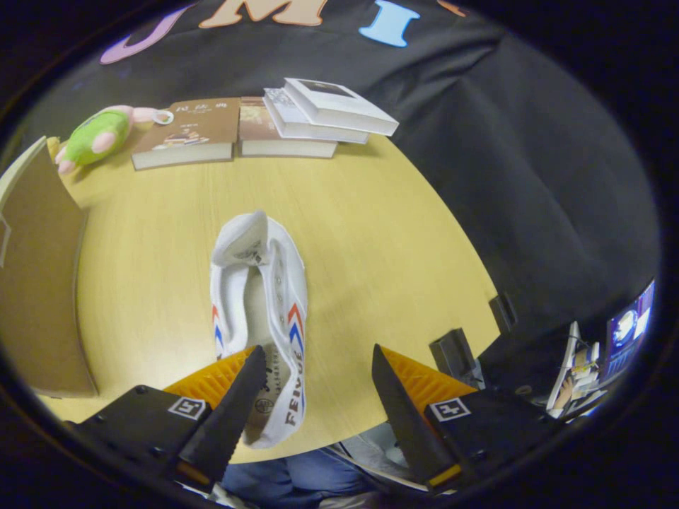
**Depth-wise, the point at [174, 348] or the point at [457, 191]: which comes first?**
point at [174, 348]

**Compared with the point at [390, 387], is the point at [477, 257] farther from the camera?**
yes

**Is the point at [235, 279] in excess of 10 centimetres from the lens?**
yes

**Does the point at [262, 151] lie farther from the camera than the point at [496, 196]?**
no

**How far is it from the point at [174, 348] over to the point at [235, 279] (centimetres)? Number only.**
11.7

